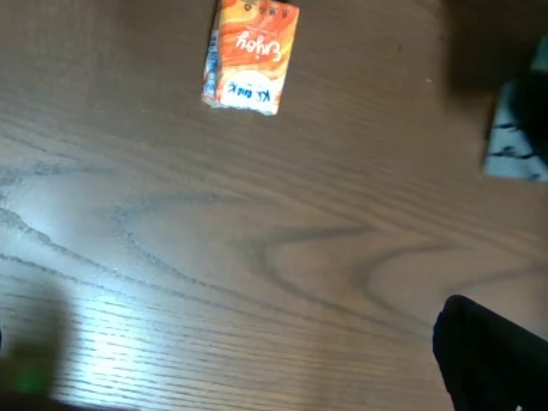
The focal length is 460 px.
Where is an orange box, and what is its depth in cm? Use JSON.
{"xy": [255, 27], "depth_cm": 29.7}
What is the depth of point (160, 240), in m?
0.341
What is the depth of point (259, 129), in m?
0.344
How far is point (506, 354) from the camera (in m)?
0.073
